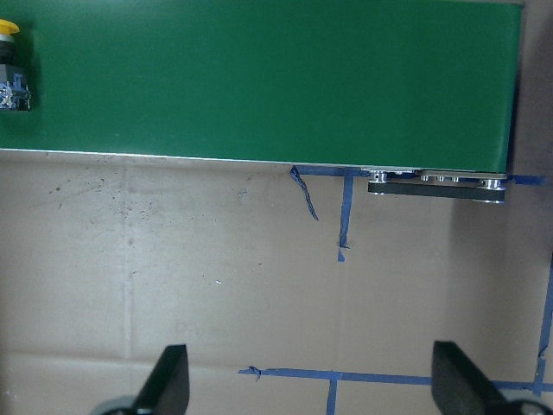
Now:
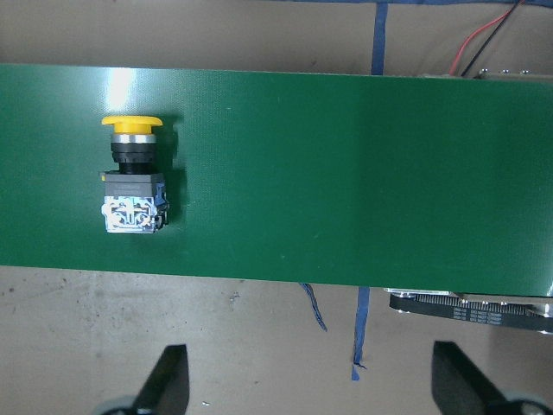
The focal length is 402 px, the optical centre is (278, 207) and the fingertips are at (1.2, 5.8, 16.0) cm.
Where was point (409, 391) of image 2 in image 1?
[385, 269]
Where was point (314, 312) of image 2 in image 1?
[308, 204]
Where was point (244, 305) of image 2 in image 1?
[250, 200]
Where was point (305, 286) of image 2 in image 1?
[300, 182]
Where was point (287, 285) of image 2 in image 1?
[285, 182]
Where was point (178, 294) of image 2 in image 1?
[196, 190]
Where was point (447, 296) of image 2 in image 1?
[411, 175]
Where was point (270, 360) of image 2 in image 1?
[271, 246]
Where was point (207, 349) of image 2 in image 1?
[220, 237]
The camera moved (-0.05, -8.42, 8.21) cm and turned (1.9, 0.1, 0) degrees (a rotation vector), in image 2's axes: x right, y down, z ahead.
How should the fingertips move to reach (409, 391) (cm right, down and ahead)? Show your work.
In image 1: (385, 269)
Lens distortion: small
With the camera's turn undone = (385, 269) rotated by (-1.9, -0.1, 0) degrees = (385, 283)
Parallax in y = 283 - 391 = -108 px
Pixels from centre = 283 - 207 = 76 px
Depth = (focal length * move down - pixels from centre * move ahead) / parallax = (402 * (-8.42) - 76 * 8.21) / (-108) = (-3384.84 - 623.96) / (-108) = -4008.8 / (-108) = 37.1 cm
Right of the camera = (x - centre x) * depth / focal length = (409 - 278) * 37.1 / 402 = 12.1 cm
Down from the camera = (y - centre y) * depth / focal length = (391 - 207) * 37.1 / 402 = 17.0 cm
Offset = (right, down, depth) - fingertips = (12.1, 17.0, 37.1) - (1.2, 5.8, 16.0) = (10.9, 11.2, 21.1) cm
Between the fingers? no
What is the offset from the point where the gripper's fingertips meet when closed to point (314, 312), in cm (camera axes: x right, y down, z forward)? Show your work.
In image 1: (308, 204)
Lens distortion: small
With the camera's turn undone = (308, 204) rotated by (-1.9, -0.1, 0) degrees = (307, 217)
Parallax in y = 217 - 312 = -95 px
Pixels from centre = 217 - 207 = 10 px
Depth = (focal length * move down - pixels from centre * move ahead) / parallax = (402 * (-8.42) - 10 * 8.21) / (-95) = (-3384.84 - 82.1) / (-95) = -3466.94 / (-95) = 36.5 cm
Right of the camera = (x - centre x) * depth / focal length = (314 - 278) * 36.5 / 402 = 3.3 cm
Down from the camera = (y - centre y) * depth / focal length = (312 - 207) * 36.5 / 402 = 9.5 cm
Offset = (right, down, depth) - fingertips = (3.3, 9.5, 36.5) - (1.2, 5.8, 16.0) = (2.1, 3.7, 20.5) cm
Between the fingers? no
